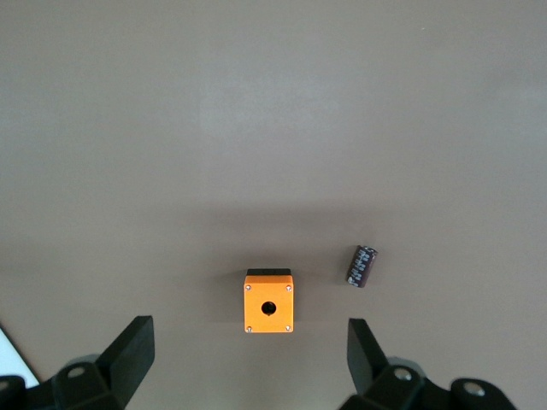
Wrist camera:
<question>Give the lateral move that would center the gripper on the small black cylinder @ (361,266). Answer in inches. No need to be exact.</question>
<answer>6 in right</answer>
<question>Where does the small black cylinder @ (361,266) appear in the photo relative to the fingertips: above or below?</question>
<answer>above</answer>
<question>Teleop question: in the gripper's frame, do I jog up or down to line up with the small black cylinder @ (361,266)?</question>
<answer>down</answer>
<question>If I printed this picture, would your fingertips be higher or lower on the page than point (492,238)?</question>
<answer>lower</answer>
